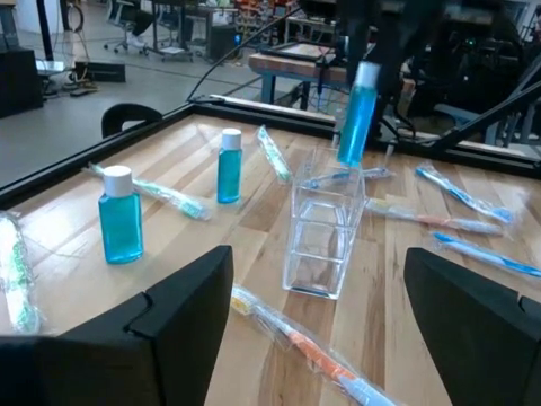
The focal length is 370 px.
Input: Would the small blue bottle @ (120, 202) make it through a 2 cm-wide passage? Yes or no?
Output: no
